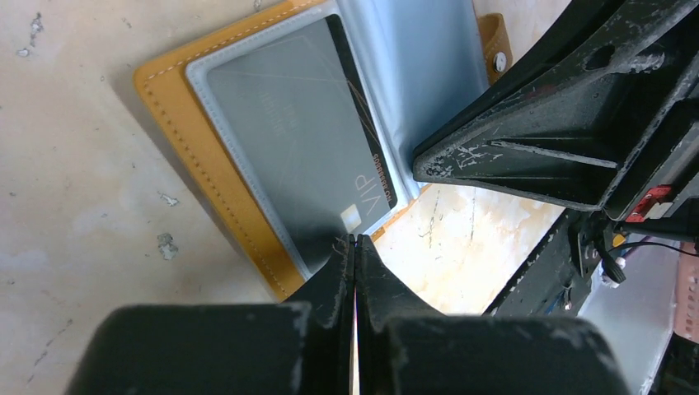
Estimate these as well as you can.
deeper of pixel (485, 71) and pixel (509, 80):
pixel (485, 71)
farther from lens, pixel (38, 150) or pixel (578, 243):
pixel (578, 243)
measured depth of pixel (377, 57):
14.2 cm
